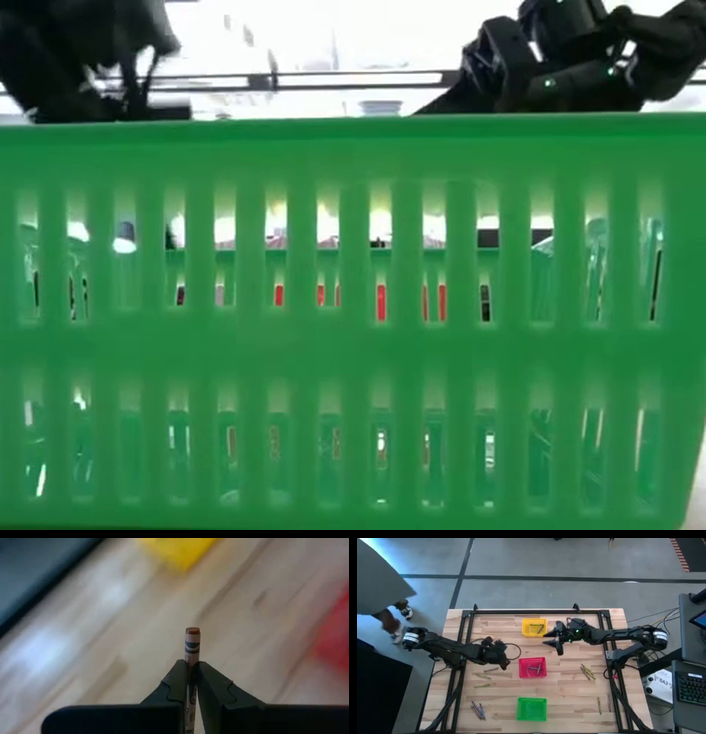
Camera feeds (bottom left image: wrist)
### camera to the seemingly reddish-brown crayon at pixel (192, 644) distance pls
roughly 3.9 in

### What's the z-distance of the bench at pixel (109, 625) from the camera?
roughly 9.7 in

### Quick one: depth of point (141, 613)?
roughly 9.5 in

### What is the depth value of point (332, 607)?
roughly 7.5 in

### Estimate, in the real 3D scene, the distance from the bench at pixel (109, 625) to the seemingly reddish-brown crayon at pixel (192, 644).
roughly 7.1 in

